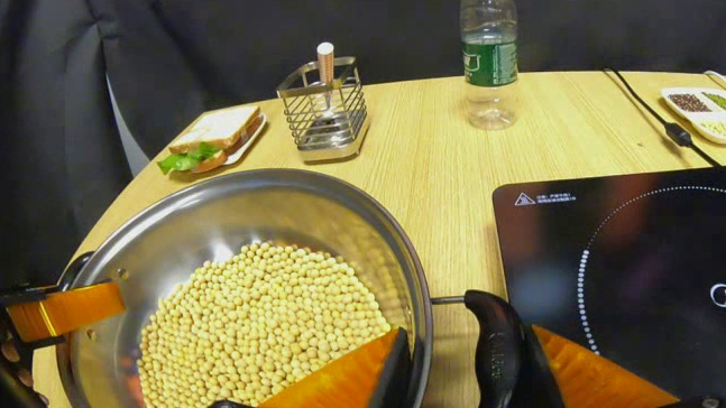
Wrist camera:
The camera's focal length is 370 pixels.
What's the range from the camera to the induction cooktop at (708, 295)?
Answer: 11.6 centimeters
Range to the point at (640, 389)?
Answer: 6.8 centimeters
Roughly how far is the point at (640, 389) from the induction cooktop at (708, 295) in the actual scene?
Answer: 11.1 centimeters
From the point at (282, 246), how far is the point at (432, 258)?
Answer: 11.9 centimeters
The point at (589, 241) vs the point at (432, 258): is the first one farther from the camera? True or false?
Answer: false
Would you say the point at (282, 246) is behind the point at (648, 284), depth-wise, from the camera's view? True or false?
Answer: true
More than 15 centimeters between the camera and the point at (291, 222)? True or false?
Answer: true
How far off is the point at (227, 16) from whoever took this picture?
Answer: 56.9 centimeters
